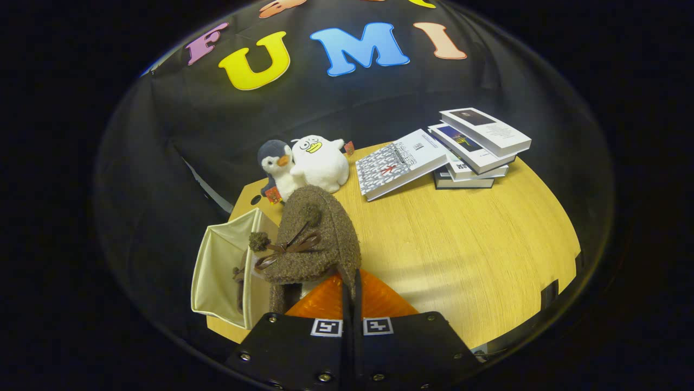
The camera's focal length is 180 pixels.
closer to camera: the wooden table at column 467, row 244 or the spot at pixel column 251, row 282? (Use "unknown" if it's out of view.)
Answer: the spot at pixel column 251, row 282
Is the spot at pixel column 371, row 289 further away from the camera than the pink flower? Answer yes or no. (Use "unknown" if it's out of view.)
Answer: unknown
What is the direct line distance between the spot at pixel column 385, row 130 and the spot at pixel column 399, row 149? (in cm)
Answer: 31.7cm
Can you tell how far the plush penguin is from the camera? (in cm)
(Use "unknown" if it's out of view.)
Answer: 44.1cm
I'd like to know which is nearer the camera: the spot at pixel column 368, row 236 or the spot at pixel column 226, row 158.
Answer: the spot at pixel column 368, row 236
